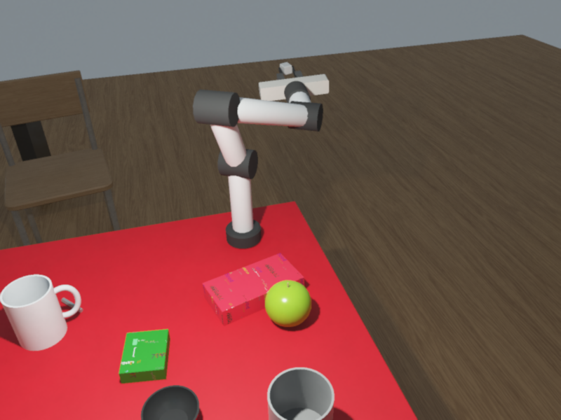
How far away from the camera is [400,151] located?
3.395 m

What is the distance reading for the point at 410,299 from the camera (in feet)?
7.233

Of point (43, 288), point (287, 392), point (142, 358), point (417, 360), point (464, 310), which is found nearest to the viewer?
point (287, 392)

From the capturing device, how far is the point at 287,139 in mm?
3587

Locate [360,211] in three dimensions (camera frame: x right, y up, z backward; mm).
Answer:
(446, -10, -2792)

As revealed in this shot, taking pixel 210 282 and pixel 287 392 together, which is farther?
pixel 210 282

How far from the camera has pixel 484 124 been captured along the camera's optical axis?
3.741m

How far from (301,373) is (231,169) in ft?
1.448

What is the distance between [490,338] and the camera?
6.591 ft

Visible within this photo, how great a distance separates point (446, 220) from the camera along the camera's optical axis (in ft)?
8.862

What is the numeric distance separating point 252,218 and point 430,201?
6.593ft

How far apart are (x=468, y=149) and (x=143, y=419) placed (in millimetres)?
3148

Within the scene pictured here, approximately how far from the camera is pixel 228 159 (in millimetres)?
973

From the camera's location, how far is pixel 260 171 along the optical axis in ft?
10.516

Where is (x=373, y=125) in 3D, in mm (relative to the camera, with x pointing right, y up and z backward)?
(701, 637, -3760)

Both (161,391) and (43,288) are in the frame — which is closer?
(161,391)

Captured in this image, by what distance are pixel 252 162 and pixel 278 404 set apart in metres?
0.469
